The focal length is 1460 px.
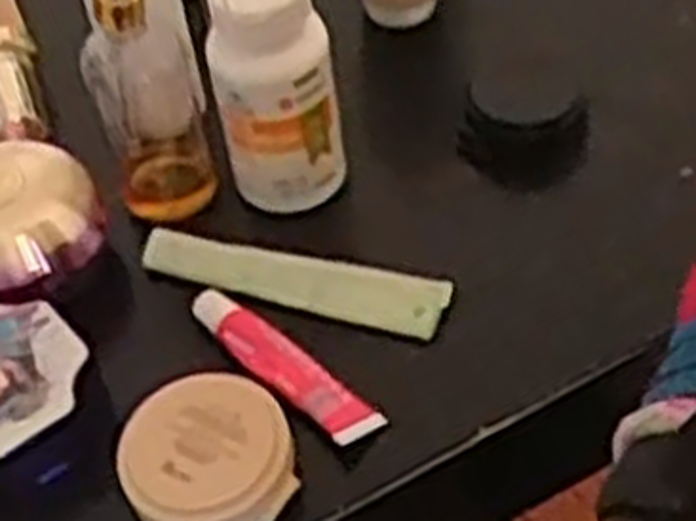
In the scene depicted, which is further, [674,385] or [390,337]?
[390,337]

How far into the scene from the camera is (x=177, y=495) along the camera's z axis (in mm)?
538

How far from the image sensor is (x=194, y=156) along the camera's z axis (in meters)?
0.668

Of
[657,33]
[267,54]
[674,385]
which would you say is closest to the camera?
[674,385]

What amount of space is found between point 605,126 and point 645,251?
7.0cm

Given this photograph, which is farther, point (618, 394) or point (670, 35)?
point (670, 35)

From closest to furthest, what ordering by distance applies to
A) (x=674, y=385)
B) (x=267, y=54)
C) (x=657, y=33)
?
(x=674, y=385) < (x=267, y=54) < (x=657, y=33)

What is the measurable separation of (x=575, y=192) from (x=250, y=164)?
145 mm

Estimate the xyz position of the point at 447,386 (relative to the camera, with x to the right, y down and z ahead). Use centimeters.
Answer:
(4.0, 5.1, 58.7)

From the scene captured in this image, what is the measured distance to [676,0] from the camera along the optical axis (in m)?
0.713

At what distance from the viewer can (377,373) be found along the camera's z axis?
0.590 m

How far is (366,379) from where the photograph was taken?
58.7cm

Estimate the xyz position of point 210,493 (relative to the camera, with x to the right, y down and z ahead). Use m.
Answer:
(-0.051, 0.086, 0.537)

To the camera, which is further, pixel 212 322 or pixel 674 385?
pixel 212 322

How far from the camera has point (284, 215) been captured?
651 mm

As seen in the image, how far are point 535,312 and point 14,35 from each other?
28.0 centimetres

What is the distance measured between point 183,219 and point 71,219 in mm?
54

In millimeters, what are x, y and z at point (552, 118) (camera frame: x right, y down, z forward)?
(93, -65, 662)

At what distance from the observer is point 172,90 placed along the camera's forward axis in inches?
24.85

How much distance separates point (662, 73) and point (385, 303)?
185 millimetres

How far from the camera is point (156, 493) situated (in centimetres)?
53.9

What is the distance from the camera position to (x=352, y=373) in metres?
0.590

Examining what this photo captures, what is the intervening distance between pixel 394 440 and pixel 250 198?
14.4 cm
